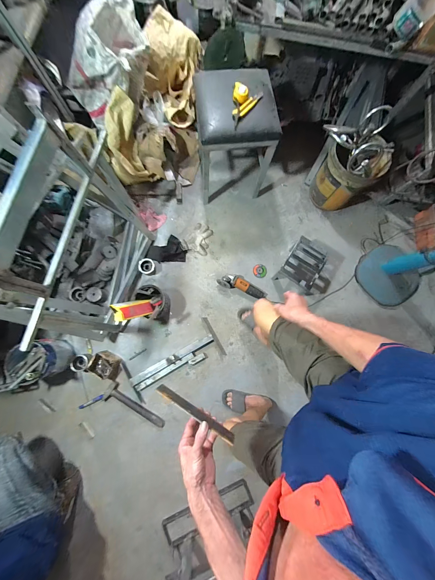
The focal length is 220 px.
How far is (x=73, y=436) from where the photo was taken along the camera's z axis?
1222mm

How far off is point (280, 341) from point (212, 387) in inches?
29.59

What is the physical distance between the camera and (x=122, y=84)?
1087mm

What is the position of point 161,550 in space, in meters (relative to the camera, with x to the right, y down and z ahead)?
(-0.286, 1.323, 1.143)

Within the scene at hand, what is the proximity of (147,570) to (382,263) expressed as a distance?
6.852 ft

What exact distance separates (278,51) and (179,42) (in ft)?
2.40

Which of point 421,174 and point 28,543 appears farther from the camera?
point 421,174

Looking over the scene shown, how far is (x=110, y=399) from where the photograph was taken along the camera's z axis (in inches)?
48.76

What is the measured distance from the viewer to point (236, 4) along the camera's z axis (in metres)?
0.92

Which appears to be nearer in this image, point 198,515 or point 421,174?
point 198,515

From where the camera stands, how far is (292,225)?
4.917ft

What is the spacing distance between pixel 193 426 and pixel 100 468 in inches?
43.12

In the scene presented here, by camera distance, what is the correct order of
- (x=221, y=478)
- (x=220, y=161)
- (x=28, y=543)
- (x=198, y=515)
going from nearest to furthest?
1. (x=198, y=515)
2. (x=28, y=543)
3. (x=221, y=478)
4. (x=220, y=161)

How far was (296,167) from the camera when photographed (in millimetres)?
1545

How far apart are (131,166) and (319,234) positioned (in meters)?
1.22

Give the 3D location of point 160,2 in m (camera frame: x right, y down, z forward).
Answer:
(-0.284, -1.433, 1.122)

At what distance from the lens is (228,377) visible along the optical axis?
4.223 feet

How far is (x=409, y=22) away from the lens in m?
0.92

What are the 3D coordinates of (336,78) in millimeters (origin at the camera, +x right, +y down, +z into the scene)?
(726, -1285, 1367)

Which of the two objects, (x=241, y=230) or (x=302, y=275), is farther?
(x=241, y=230)

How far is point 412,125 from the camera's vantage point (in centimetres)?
141.8

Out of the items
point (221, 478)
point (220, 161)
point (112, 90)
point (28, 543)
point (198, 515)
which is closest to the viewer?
point (198, 515)

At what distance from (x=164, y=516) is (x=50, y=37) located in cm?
239.3
